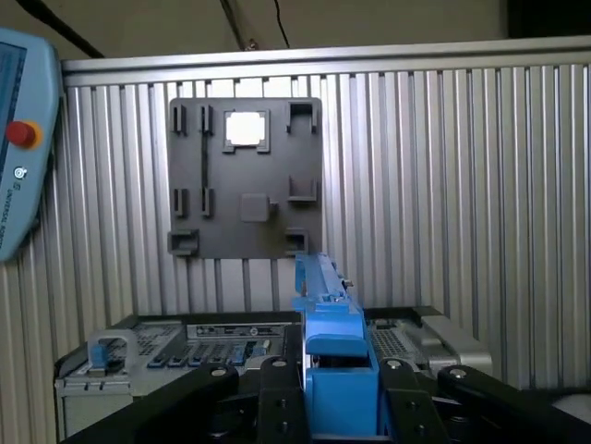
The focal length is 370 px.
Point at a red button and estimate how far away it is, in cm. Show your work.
Pixel: (19, 131)
Endpoints: (20, 121), (20, 146)
Span in the image = 146 - 121 = 25 px
Real span ≈ 3.1 cm
Depth = focal length · real span / span in the image = 370 · 3.1 / 25 = 45.9 cm
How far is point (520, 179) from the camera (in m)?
0.507
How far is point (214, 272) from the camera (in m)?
0.507
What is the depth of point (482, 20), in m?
1.332
